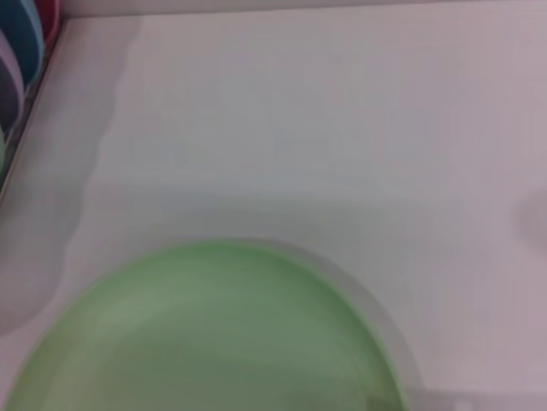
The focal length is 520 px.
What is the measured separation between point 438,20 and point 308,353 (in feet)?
0.682

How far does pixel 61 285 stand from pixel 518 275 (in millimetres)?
244

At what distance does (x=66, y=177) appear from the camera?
336 mm

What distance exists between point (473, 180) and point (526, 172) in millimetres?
25

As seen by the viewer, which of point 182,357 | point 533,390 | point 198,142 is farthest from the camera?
point 198,142

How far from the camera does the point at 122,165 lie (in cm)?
32.8

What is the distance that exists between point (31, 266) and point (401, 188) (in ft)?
0.727

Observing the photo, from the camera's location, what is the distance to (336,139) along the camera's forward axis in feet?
0.970

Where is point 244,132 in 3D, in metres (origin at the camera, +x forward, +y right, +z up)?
(0.315, -0.021, 0.045)

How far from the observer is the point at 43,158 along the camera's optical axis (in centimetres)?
34.9

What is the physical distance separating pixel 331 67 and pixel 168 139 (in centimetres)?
11.1

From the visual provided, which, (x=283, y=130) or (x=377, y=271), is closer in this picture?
(x=377, y=271)

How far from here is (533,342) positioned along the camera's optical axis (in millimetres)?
226

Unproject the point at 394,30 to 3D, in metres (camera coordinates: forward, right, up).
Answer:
(0.317, 0.070, 0.107)

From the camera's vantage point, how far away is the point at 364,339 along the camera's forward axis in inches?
9.40

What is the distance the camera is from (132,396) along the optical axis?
0.259 m

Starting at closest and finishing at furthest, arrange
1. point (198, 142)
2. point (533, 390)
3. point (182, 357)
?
point (533, 390)
point (182, 357)
point (198, 142)

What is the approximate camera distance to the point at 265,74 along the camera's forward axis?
0.330 m

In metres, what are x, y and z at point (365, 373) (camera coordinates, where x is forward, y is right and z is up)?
(0.234, 0.039, -0.075)

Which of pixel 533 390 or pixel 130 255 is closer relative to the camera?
pixel 533 390

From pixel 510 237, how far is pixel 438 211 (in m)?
0.035

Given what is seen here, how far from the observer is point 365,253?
26.2 cm

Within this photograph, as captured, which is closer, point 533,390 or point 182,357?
point 533,390
